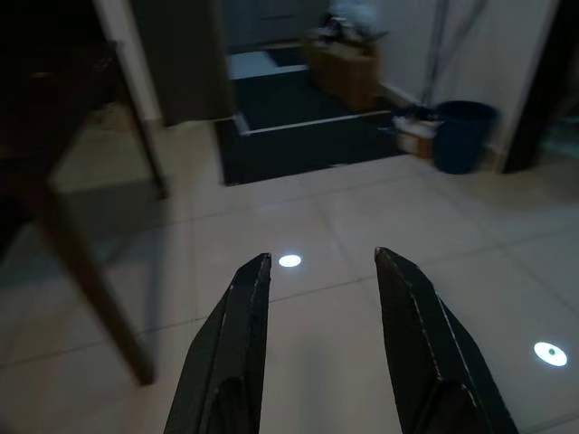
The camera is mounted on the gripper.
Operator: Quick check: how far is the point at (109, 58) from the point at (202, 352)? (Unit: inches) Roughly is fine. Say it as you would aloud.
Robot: Fifty-three inches
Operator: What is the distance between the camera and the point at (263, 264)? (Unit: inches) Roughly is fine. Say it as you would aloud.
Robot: Five inches
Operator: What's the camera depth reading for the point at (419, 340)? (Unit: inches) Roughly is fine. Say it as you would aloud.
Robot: Three inches
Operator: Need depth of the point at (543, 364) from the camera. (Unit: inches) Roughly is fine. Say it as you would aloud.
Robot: Thirty-eight inches
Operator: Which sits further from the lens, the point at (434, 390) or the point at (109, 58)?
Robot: The point at (109, 58)
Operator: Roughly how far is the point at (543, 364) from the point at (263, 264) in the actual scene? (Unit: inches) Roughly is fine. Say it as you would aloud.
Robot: Forty-four inches
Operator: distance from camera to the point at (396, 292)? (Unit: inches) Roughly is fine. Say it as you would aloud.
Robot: Three inches
